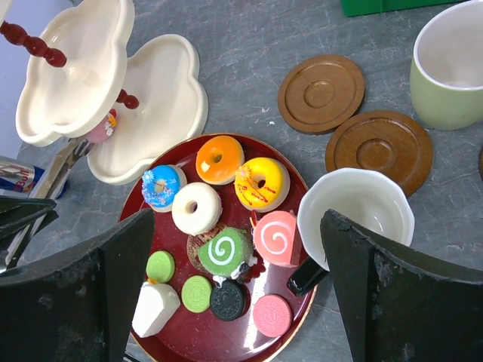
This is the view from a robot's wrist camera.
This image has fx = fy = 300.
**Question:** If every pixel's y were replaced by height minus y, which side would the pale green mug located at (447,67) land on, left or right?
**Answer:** Right

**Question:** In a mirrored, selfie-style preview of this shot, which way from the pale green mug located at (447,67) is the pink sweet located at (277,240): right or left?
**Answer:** Right

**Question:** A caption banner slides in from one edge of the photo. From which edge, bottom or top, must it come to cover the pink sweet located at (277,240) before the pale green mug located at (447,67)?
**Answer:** Bottom

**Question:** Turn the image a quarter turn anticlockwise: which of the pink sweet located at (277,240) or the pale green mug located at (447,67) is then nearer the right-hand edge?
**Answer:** The pink sweet

